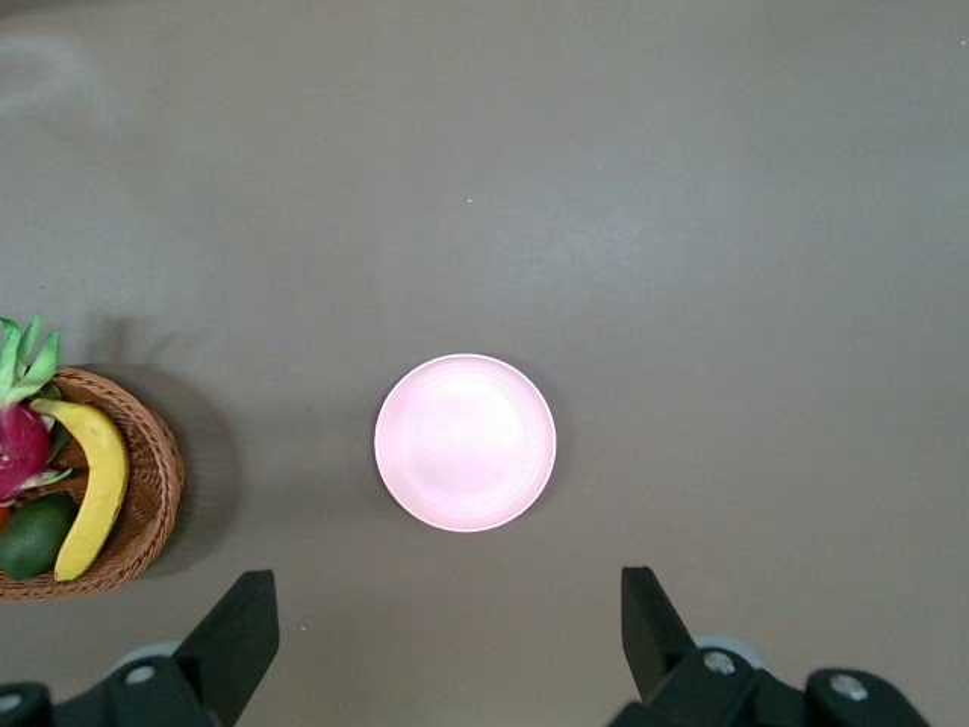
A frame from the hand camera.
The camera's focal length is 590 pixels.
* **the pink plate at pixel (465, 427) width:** 196 millimetres
